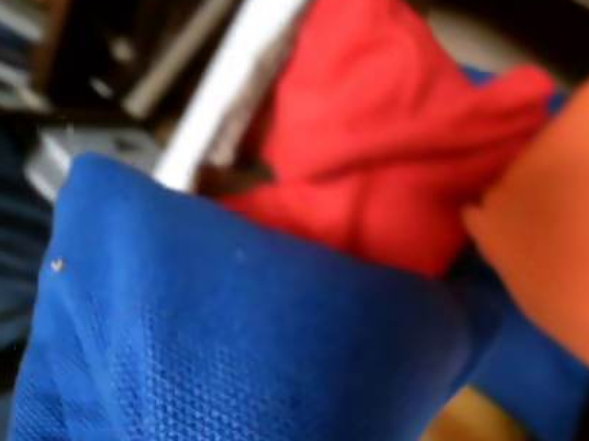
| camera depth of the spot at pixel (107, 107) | 91.2cm |
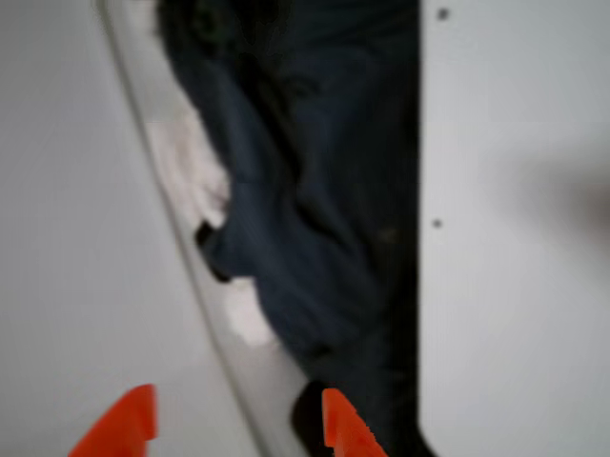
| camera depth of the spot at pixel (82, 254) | 132.5cm |
